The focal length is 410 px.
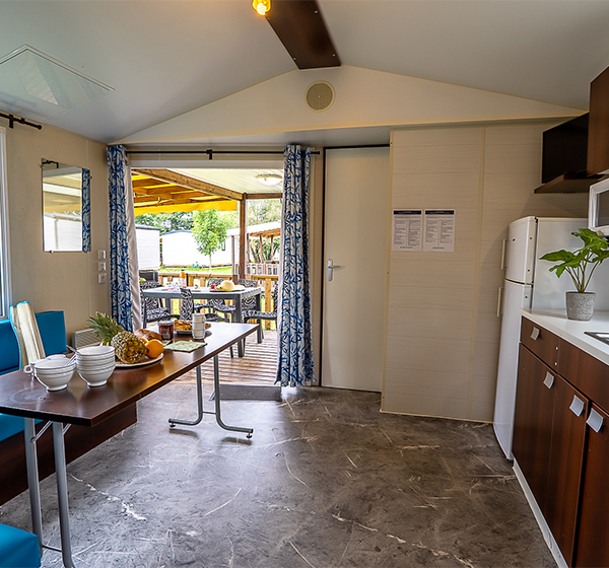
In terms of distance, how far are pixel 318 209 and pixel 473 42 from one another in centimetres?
178

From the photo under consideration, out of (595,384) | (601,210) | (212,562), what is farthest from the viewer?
(601,210)

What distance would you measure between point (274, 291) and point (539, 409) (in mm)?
5109

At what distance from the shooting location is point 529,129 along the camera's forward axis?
294cm

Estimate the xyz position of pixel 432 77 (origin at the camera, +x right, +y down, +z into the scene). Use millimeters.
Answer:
(916, -1473, 2918)

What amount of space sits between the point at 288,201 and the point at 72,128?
186cm

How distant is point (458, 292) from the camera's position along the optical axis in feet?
10.3

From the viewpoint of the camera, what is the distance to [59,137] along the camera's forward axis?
3.28 m

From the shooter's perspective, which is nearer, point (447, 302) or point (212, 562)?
point (212, 562)

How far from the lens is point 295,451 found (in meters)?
2.69

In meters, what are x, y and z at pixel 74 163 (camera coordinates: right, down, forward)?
(-1.94, -1.02, 3.45)

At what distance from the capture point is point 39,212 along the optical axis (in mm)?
3102

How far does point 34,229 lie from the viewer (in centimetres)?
307

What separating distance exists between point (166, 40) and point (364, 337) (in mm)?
2773

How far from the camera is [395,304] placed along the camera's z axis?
3.26m

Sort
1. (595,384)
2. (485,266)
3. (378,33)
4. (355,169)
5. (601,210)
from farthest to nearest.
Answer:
(355,169)
(485,266)
(378,33)
(601,210)
(595,384)

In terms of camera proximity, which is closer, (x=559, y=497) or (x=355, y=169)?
(x=559, y=497)

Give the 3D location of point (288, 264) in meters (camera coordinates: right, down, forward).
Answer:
(-0.14, -0.18, 3.71)

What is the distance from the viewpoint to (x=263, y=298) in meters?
7.37

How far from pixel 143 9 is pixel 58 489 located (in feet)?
7.91

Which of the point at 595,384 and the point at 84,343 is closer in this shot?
the point at 595,384

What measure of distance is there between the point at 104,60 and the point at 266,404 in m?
2.78

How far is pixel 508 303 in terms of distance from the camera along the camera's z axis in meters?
2.79
